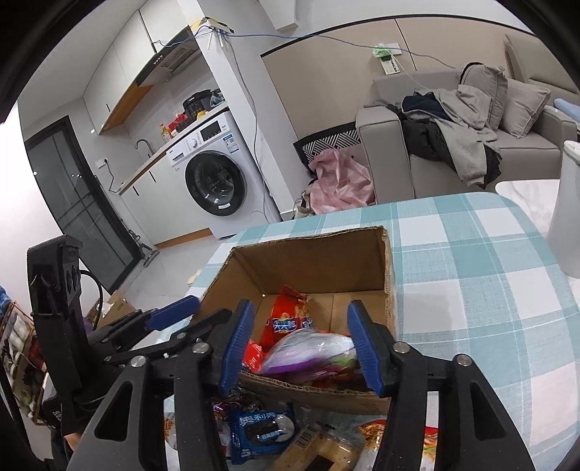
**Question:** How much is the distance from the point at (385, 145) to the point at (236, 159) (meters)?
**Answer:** 0.98

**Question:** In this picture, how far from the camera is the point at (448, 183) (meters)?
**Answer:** 1.05

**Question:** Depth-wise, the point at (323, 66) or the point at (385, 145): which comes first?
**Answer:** point at (385, 145)

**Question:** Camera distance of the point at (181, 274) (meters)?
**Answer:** 1.81

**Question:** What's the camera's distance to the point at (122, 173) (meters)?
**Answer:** 2.04

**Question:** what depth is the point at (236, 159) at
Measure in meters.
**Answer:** 1.42

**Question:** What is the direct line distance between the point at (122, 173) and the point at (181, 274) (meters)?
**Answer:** 1.73

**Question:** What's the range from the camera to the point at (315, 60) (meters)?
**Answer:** 1.36

